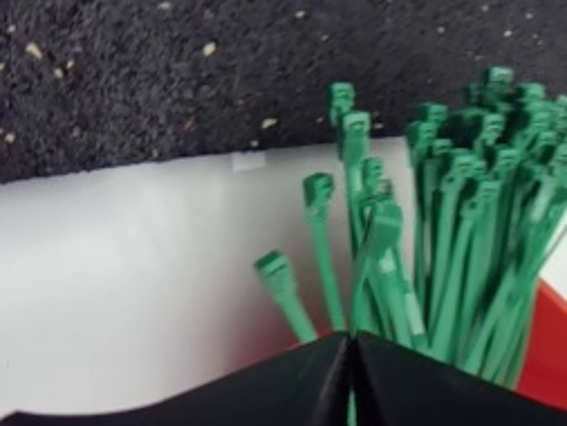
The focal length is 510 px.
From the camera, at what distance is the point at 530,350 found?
218mm

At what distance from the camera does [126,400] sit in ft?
0.64

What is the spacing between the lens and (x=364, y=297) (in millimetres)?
157

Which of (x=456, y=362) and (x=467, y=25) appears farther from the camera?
(x=467, y=25)

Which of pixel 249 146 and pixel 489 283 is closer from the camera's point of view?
pixel 489 283

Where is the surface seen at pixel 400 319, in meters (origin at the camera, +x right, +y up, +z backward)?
(0.037, -0.035, -0.160)

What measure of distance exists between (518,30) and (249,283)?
22.1 cm

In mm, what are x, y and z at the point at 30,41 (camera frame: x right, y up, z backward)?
(-85, 55, -147)

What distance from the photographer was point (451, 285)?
0.17 metres

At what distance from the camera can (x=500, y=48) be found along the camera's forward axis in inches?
10.58

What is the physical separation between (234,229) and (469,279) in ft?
0.31

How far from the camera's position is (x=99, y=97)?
16.4 centimetres

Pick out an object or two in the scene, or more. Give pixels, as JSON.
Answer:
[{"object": "green cable tie", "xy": [350, 418]}]

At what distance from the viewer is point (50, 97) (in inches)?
6.08

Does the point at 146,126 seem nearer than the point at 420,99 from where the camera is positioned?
Yes

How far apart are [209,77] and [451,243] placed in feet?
0.34

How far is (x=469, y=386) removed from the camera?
63mm
